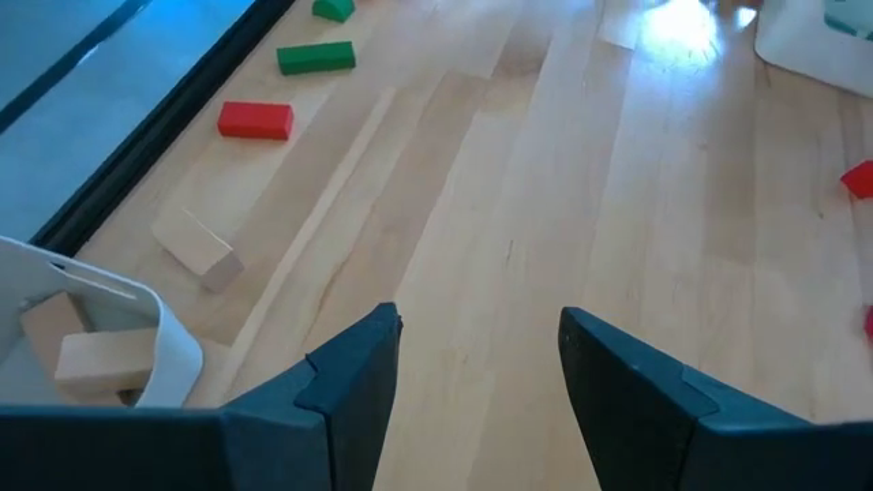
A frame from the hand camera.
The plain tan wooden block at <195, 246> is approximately 29 mm in width.
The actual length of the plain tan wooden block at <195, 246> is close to 71 mm.
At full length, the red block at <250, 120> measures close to 63 mm.
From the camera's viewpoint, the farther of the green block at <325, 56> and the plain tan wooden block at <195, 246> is the green block.
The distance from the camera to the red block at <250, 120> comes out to 397 mm.
